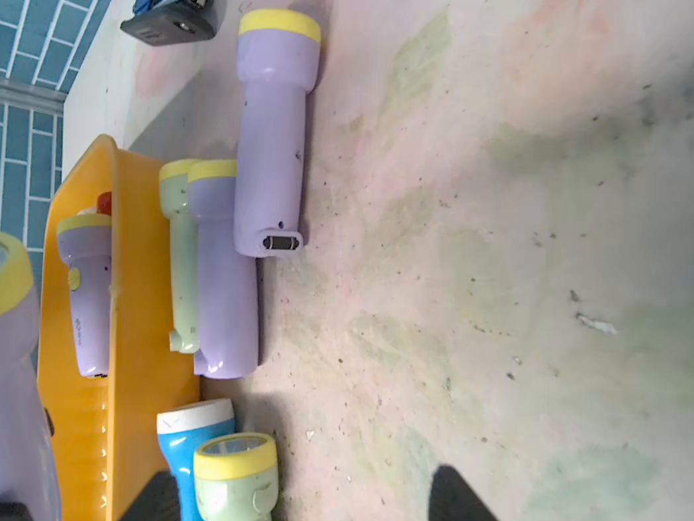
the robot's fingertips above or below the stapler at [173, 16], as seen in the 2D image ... below
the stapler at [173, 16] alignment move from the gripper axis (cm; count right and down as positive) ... [-9.5, -7.2]
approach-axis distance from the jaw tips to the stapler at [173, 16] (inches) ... 12.5
